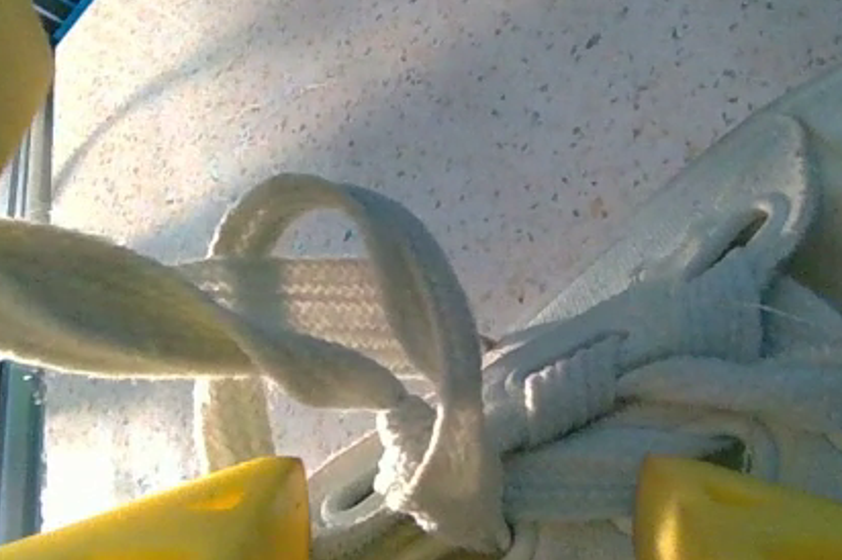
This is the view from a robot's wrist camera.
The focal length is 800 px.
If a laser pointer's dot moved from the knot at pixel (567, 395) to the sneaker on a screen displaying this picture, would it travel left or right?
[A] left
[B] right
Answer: [B] right
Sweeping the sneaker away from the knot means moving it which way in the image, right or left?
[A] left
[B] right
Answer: [B] right
